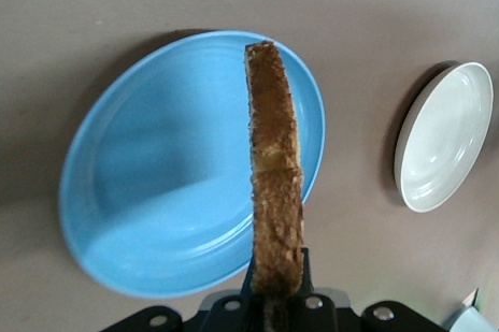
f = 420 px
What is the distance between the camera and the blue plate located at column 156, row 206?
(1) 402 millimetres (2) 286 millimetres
2

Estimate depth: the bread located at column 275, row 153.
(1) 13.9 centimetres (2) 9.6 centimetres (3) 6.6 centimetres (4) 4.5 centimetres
1

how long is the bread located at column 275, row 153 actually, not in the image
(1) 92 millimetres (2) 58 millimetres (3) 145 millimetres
1

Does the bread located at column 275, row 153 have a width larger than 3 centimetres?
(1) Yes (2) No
2

